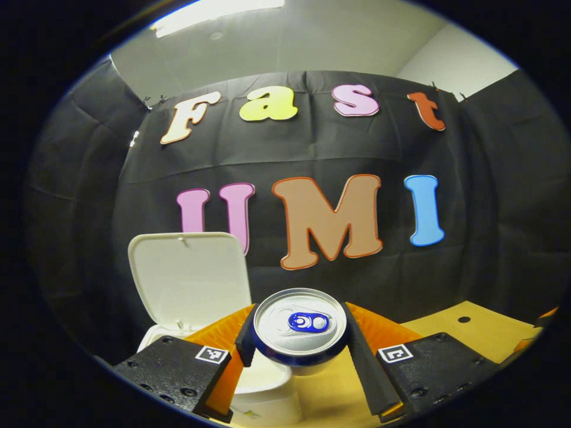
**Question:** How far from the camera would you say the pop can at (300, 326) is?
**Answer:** From where the picture was taken, the pop can at (300, 326) is about 10 centimeters away.

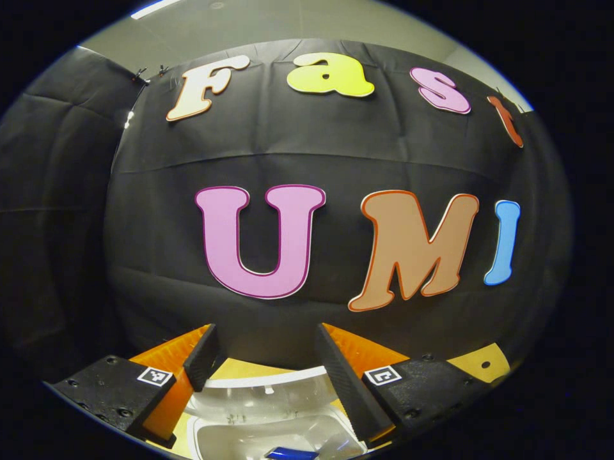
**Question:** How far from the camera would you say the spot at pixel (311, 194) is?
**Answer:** From where the picture was taken, the spot at pixel (311, 194) is about 40 centimeters away.

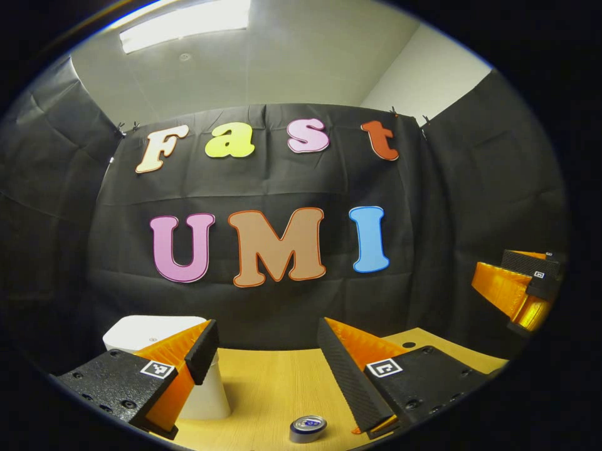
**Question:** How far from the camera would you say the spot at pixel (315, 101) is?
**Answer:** From where the picture was taken, the spot at pixel (315, 101) is about 185 centimeters away.

